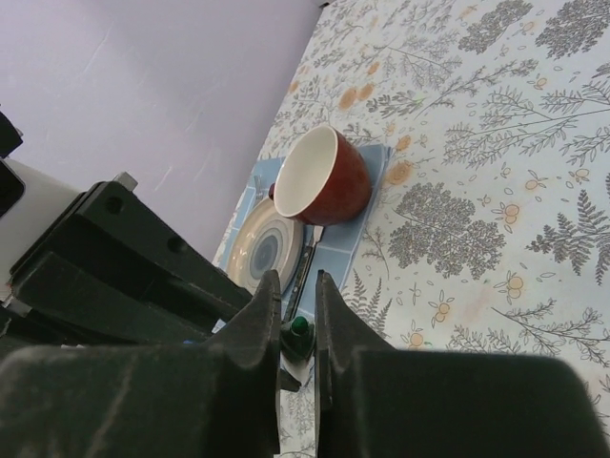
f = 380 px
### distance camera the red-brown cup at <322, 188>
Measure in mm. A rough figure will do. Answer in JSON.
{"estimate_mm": 376}

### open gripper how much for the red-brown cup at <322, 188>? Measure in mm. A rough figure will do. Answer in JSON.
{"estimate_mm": 104}

